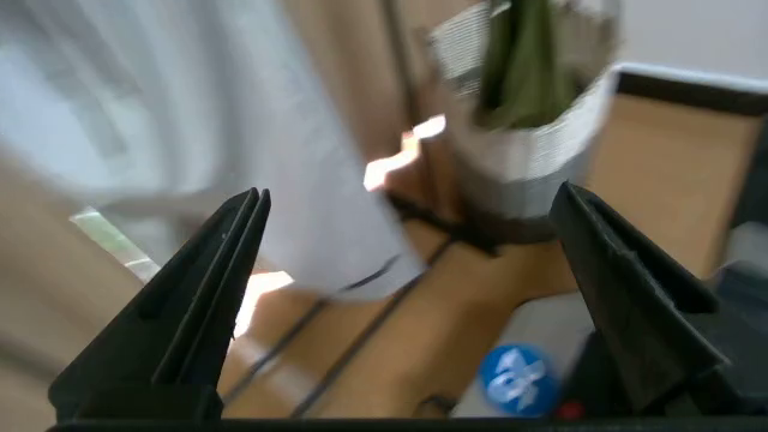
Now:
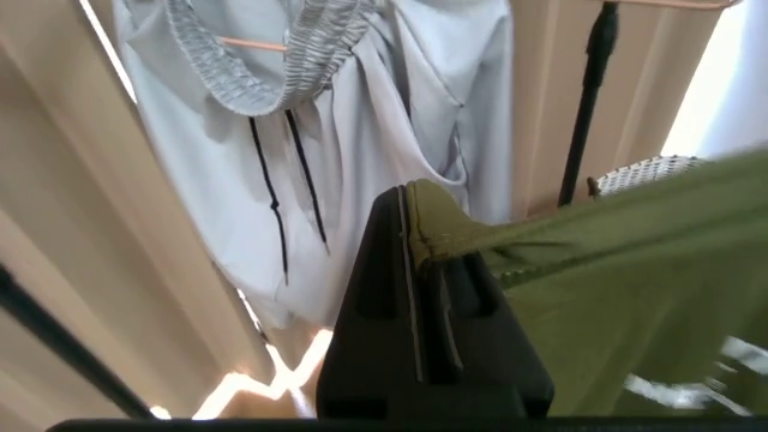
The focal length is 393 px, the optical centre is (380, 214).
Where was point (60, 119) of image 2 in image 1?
out of view
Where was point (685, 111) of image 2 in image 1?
out of view
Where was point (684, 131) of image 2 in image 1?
out of view
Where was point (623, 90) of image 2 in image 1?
out of view
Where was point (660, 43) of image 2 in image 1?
out of view
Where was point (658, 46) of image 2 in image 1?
out of view
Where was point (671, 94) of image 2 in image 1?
out of view
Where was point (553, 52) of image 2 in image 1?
out of view
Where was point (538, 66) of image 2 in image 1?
out of view
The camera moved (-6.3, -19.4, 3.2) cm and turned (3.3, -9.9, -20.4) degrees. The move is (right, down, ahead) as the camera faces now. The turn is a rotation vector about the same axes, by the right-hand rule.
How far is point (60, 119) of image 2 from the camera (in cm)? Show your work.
Match in image 1: out of view, so can't triangulate
Estimated depth ~ 50.5 cm
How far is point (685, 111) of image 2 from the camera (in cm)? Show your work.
Match in image 1: out of view, so can't triangulate
Estimated depth ~ 109.3 cm
